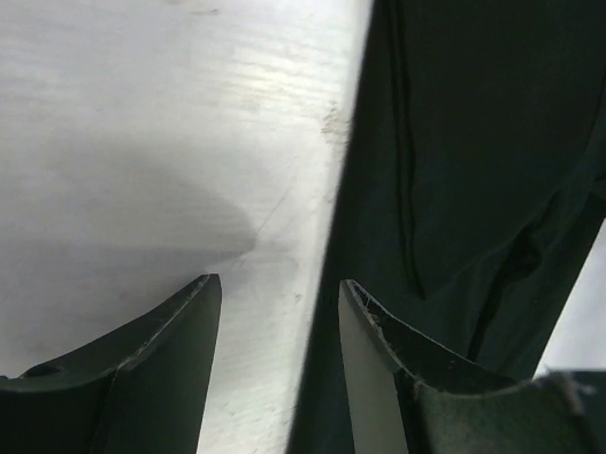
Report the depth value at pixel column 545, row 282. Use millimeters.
332 mm
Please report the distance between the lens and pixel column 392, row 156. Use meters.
0.187 m
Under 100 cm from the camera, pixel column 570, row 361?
yep
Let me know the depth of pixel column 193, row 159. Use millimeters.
134 mm
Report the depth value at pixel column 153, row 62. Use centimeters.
11.8 cm
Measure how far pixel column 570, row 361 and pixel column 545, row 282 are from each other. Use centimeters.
19.4 cm
